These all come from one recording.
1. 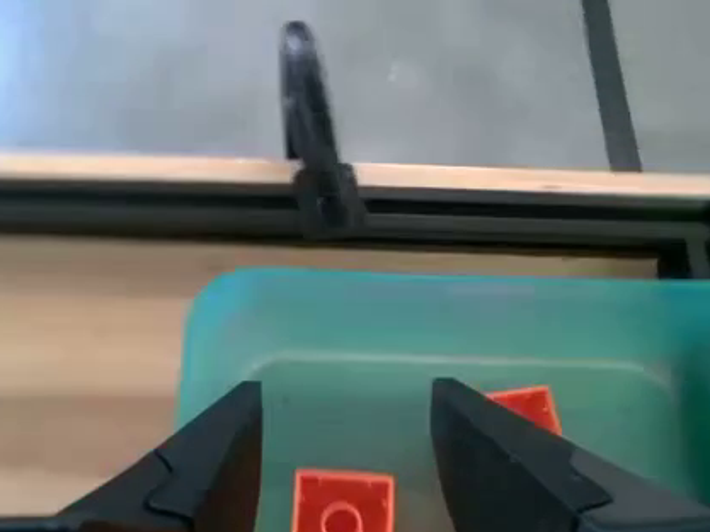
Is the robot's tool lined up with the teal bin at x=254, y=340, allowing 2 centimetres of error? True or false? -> False
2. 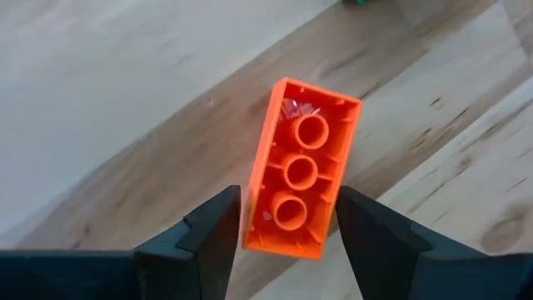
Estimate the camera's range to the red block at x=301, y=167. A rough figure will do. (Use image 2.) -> 10 centimetres
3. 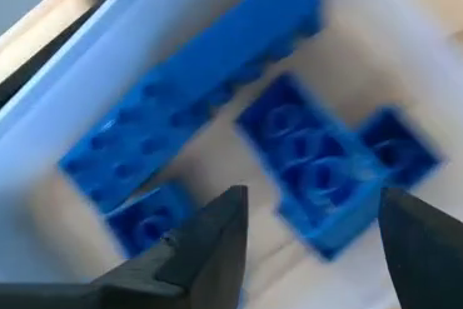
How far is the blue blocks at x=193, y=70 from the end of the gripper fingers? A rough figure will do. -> 7 centimetres
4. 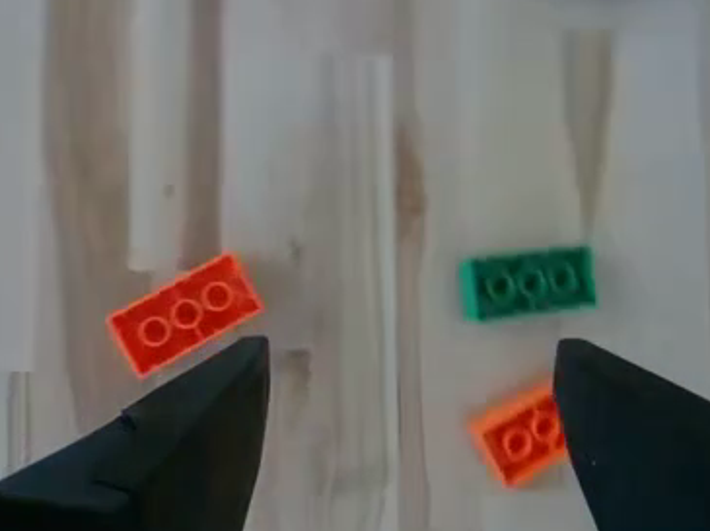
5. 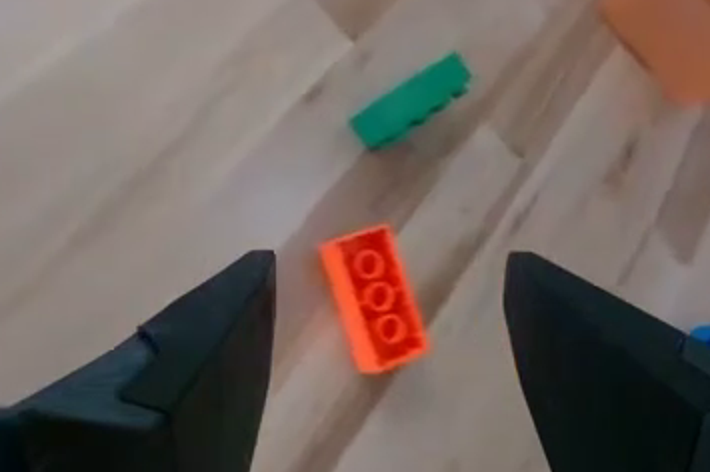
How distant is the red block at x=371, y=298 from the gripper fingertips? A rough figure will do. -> 21 centimetres
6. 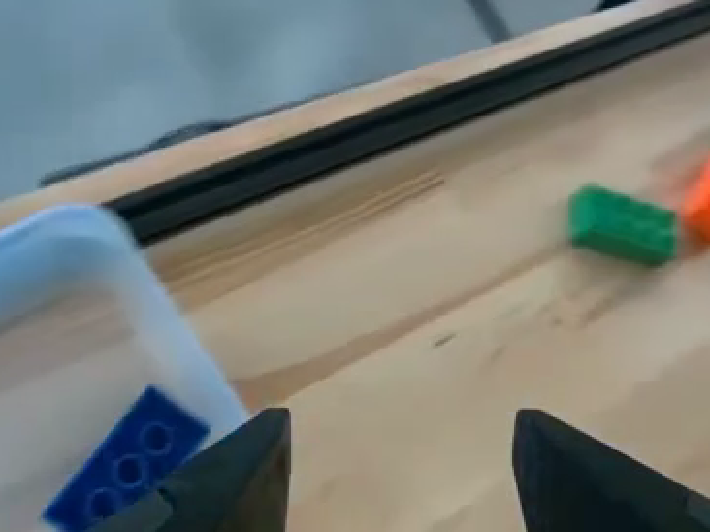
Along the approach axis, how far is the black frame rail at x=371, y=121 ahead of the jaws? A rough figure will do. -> 27 centimetres
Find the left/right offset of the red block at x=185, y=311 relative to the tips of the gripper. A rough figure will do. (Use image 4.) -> Left by 10 centimetres
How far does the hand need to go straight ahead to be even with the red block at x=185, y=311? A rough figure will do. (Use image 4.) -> 17 centimetres
